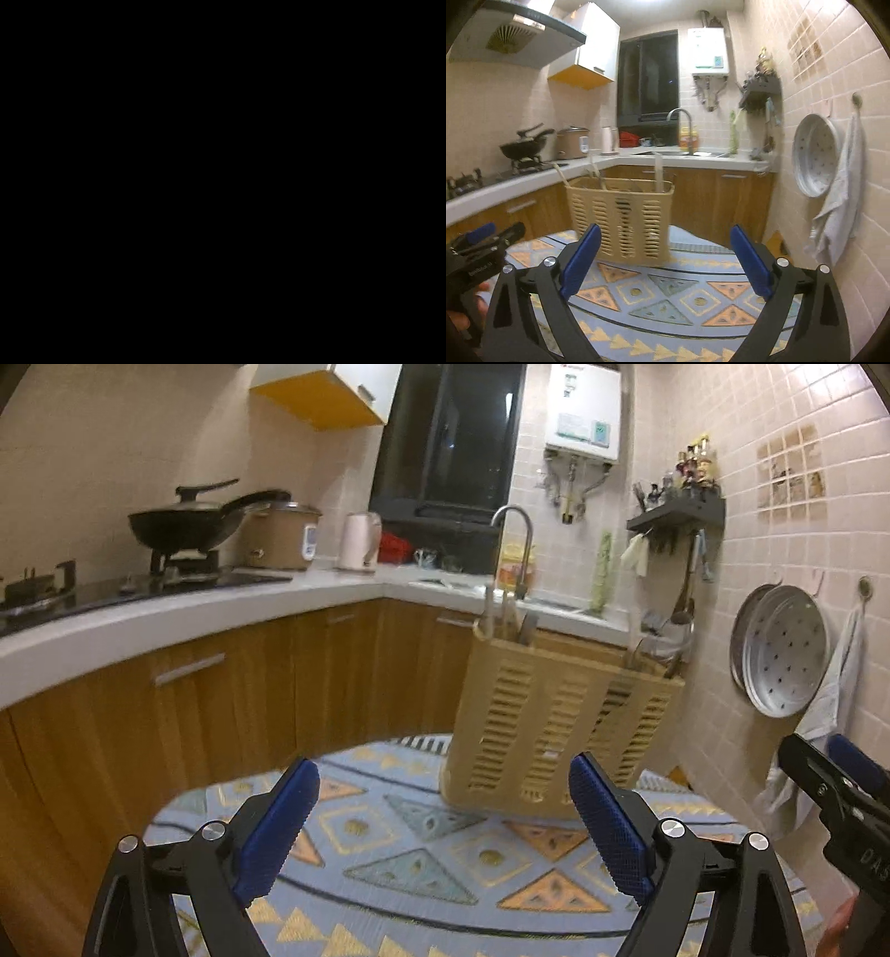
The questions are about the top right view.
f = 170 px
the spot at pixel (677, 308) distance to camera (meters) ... 0.198
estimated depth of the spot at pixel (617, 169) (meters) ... 1.152
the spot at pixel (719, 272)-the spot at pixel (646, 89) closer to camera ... spot at pixel (719, 272)
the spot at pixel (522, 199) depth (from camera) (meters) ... 0.476
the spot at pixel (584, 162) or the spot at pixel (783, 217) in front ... spot at pixel (783, 217)
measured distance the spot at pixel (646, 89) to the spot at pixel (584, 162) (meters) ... 1.132
